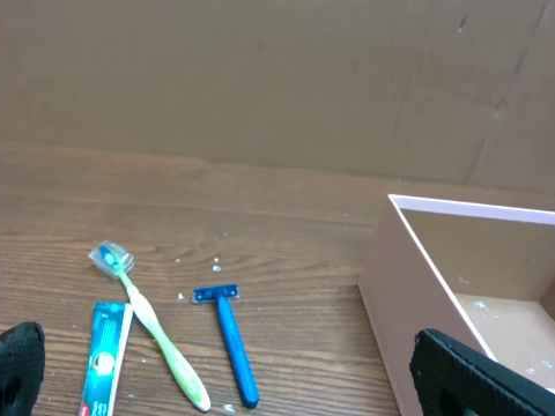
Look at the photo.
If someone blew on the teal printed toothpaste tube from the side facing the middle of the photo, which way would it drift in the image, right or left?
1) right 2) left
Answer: 2)
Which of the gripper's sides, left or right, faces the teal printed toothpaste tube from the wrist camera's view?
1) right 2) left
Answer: 2)
